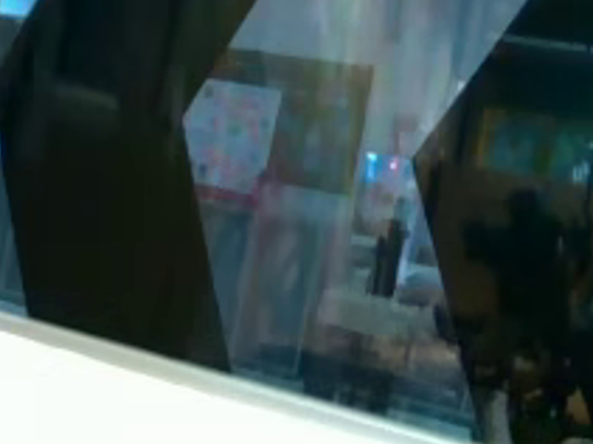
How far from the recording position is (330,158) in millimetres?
783

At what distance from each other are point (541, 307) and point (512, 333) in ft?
0.095

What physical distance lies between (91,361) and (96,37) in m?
0.296

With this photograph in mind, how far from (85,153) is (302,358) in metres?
0.269

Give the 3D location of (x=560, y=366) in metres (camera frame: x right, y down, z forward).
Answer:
(0.197, 0.110, 0.754)

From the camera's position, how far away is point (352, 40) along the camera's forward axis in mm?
773

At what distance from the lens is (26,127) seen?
845 millimetres

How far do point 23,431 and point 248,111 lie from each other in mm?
355

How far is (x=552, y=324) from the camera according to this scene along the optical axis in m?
0.753

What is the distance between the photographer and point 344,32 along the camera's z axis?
0.775 metres

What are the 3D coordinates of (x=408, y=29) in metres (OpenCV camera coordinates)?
(0.088, -0.157, 0.764)

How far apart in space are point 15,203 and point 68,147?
0.260ft

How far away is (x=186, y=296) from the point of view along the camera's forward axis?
0.818 meters

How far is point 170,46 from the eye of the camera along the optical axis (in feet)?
2.654

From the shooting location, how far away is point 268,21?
788 mm

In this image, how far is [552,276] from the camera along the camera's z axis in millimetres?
751

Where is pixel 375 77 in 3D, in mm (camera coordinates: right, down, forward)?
(61, -120, 771)

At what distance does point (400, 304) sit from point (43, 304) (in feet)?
1.084
